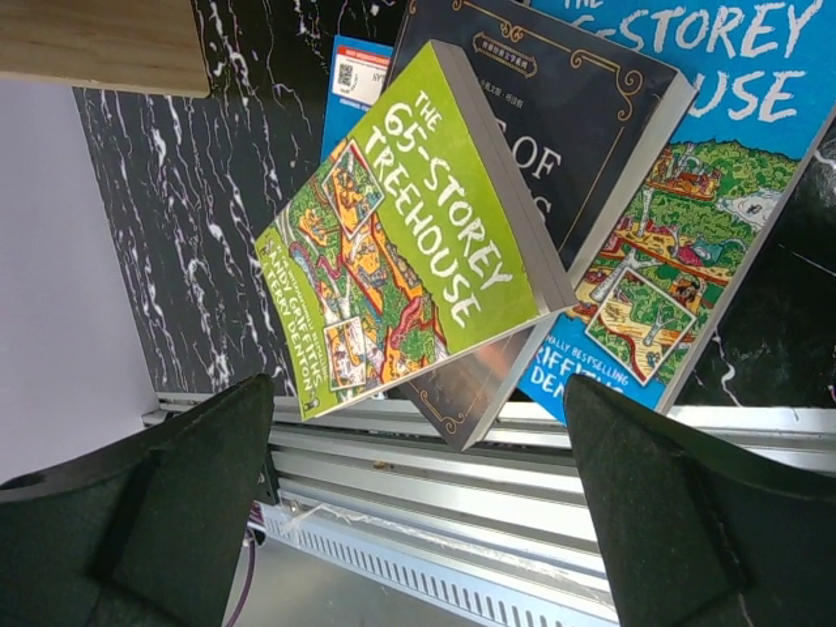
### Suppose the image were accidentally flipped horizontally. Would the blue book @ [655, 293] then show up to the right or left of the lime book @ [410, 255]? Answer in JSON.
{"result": "left"}

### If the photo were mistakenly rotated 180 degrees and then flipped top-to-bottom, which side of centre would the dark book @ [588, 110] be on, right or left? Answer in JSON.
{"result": "left"}

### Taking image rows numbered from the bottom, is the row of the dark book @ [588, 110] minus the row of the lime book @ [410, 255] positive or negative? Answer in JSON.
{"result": "positive"}

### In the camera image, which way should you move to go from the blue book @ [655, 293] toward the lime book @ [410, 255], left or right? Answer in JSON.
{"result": "left"}

